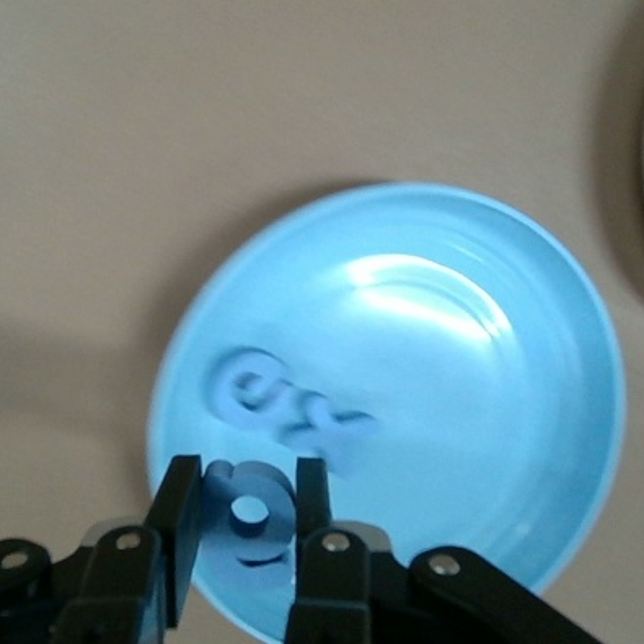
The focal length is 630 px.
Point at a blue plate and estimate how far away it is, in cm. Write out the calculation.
Location: (406, 333)
Edge pixels: (151, 451), (619, 354)
Size in the image = sqrt((619 - 151)**2 + (451 - 354)**2) = 478 px
Actual size ~ 19.5 cm
Depth = focal length * actual size / size in the image = 630 * 19.5 / 478 = 25.7 cm
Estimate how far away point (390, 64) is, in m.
0.26
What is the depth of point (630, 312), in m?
0.29
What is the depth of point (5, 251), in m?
0.23
